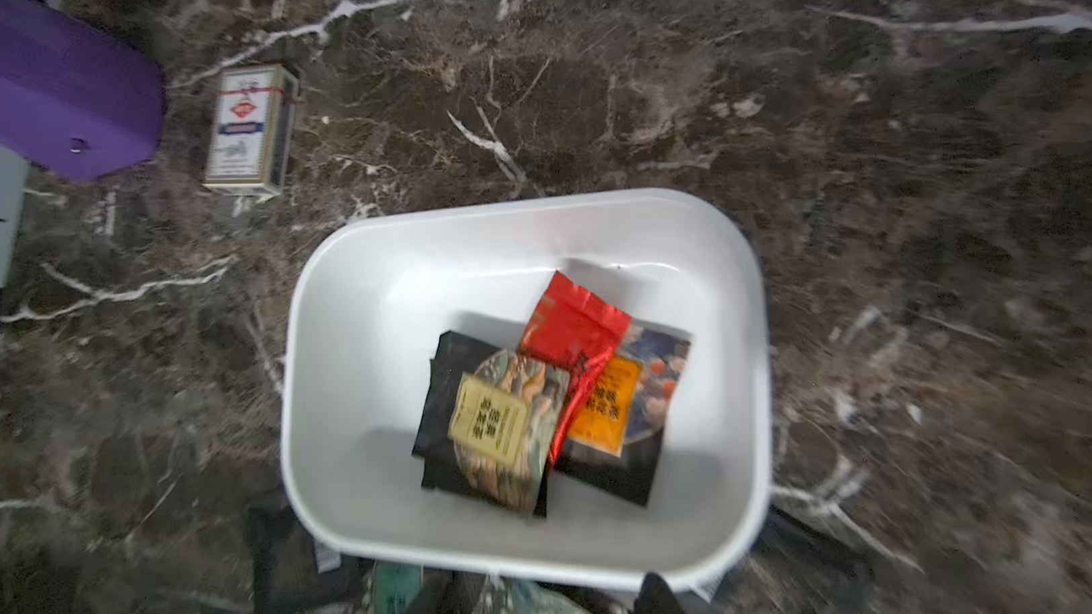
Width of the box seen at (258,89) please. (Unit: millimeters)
61 millimetres.
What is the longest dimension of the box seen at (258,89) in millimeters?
92 millimetres.
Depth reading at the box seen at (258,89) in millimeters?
338 millimetres.
